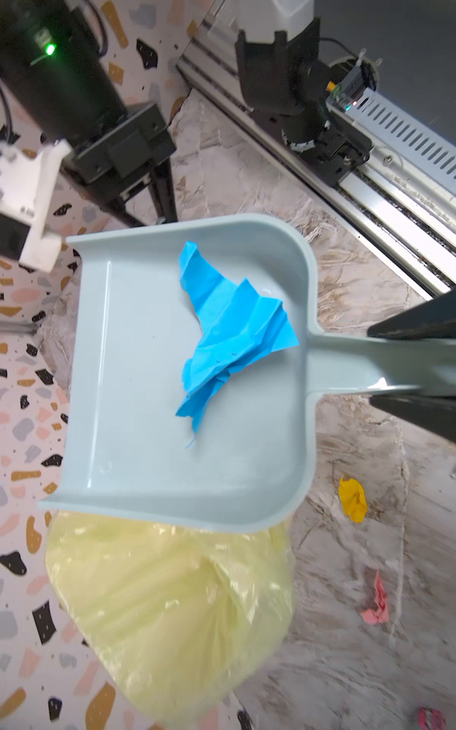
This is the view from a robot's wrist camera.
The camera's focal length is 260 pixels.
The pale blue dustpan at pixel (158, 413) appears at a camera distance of 13 cm.
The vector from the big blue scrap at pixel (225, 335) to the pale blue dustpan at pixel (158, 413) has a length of 5 cm.
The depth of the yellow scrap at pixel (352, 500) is 40 cm.
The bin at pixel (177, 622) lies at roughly 30 cm from the camera.
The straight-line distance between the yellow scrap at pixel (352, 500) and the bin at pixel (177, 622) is 27 cm.
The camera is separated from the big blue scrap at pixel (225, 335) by 11 cm.
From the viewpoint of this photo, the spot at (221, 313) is 11 cm away.
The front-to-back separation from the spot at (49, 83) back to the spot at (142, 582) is 18 cm.
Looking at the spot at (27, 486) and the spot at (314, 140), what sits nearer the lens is the spot at (314, 140).
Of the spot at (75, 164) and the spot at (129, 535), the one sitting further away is the spot at (129, 535).
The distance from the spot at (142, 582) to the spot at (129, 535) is 6 cm.
